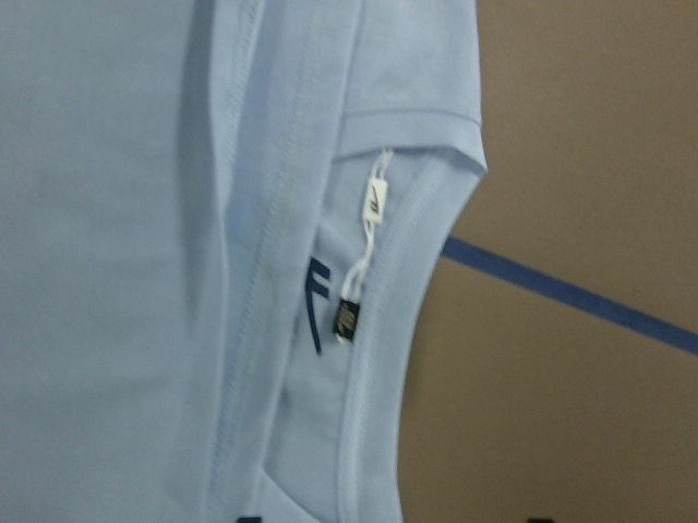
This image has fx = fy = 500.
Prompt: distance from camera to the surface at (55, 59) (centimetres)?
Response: about 18.6 cm

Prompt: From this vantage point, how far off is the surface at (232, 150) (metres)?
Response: about 0.200 m

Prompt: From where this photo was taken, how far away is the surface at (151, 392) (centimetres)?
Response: about 18.2 cm

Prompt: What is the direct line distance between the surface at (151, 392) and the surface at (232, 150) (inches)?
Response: about 3.8 in

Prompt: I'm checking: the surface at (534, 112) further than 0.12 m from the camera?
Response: yes

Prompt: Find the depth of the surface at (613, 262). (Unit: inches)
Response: about 9.5 in

